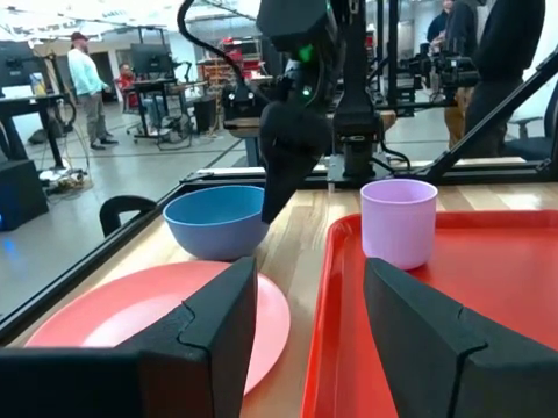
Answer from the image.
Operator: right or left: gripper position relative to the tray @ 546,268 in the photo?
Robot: left
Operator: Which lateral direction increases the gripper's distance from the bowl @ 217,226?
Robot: right
